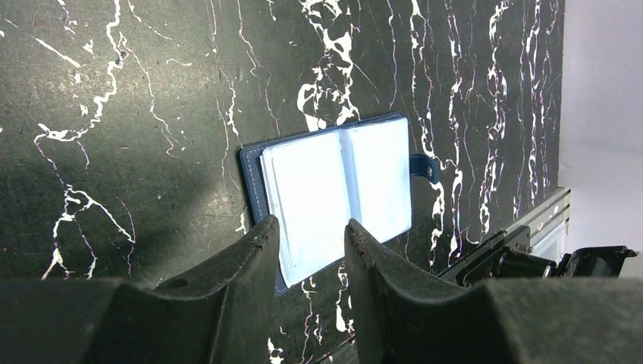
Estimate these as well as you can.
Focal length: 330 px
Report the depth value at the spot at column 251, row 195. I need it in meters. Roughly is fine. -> 0.20
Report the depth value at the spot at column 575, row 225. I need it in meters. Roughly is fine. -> 0.62
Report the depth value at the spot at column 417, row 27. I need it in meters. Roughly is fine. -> 0.30
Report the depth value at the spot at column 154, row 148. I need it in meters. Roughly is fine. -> 0.17
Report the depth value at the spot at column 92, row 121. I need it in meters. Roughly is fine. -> 0.16
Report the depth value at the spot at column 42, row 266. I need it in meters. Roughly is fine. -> 0.15
